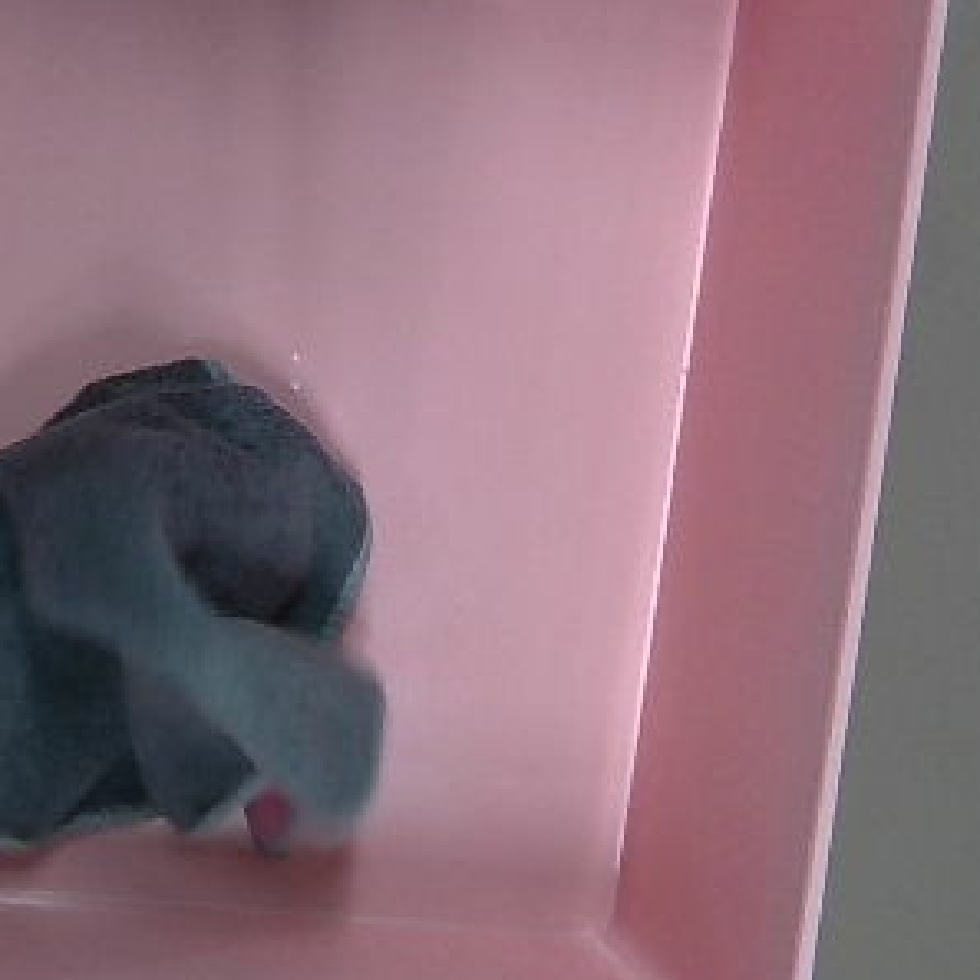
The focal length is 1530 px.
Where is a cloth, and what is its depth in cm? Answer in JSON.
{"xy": [90, 582], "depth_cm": 33.6}
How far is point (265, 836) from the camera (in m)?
0.427
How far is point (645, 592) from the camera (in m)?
0.439
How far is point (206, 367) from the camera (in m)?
0.408
